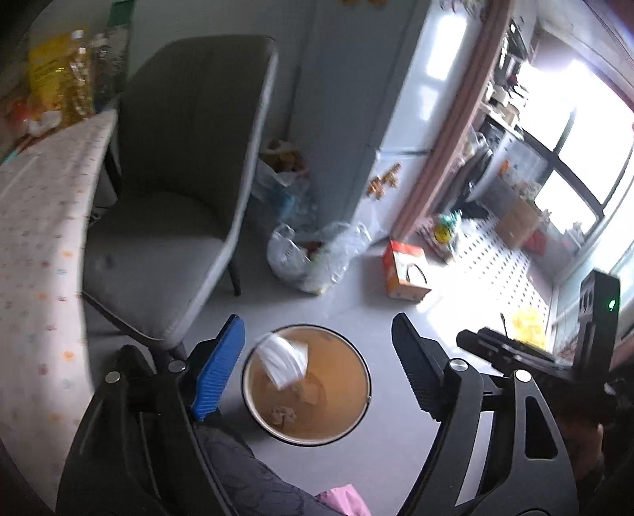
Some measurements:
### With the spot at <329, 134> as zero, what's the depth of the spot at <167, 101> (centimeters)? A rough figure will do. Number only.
-43

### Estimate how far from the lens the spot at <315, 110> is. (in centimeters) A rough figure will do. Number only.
89

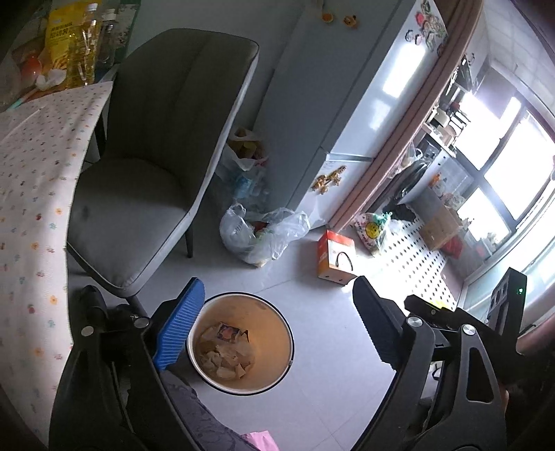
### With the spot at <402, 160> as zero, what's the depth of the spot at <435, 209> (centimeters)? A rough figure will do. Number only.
93

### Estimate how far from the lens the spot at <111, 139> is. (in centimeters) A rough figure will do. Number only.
53

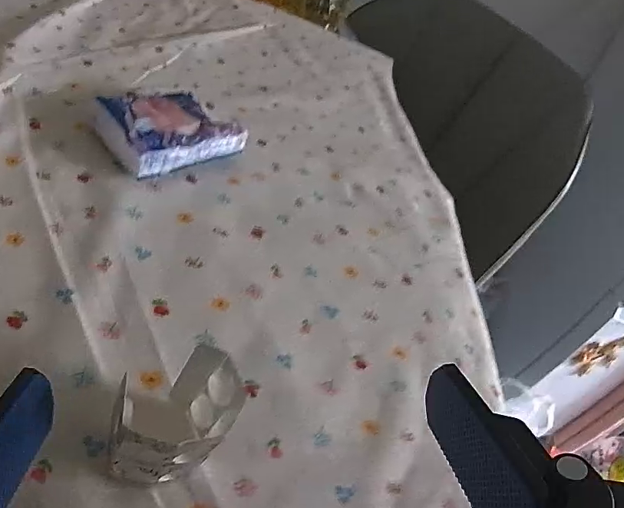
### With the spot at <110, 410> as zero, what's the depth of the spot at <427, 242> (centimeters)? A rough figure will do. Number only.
17

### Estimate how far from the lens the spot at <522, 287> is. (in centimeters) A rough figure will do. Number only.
119

